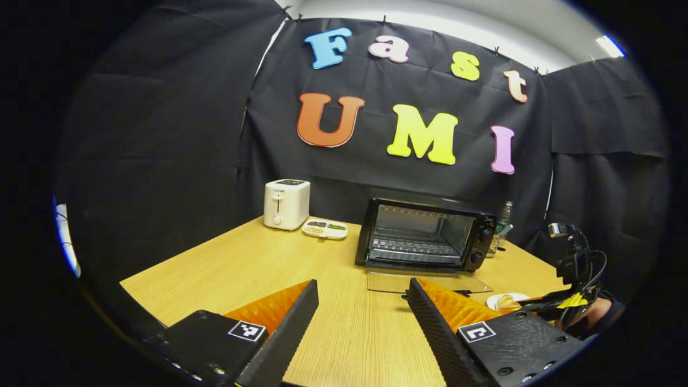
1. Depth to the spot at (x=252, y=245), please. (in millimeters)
481 millimeters
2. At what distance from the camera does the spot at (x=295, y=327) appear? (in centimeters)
9.1 centimeters
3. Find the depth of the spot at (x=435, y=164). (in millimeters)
868 millimeters
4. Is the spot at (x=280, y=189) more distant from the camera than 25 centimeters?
yes
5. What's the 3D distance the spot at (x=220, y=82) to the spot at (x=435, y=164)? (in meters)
1.035 meters
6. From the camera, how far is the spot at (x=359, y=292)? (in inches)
13.6 inches
